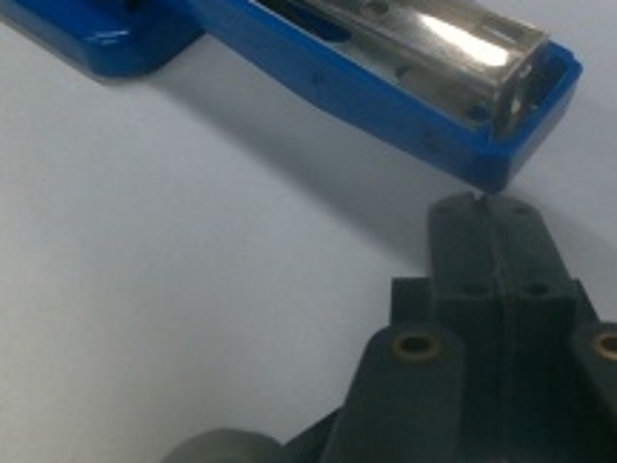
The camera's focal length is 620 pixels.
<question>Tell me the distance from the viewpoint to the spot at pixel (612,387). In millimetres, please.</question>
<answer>58</answer>
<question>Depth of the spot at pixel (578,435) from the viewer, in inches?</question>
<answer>2.5</answer>
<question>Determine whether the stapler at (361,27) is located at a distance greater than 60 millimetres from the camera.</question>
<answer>yes</answer>
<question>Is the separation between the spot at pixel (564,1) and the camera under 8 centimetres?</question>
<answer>no</answer>
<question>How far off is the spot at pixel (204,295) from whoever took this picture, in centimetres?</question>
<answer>11.6</answer>
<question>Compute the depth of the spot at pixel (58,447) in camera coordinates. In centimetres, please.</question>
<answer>10.7</answer>
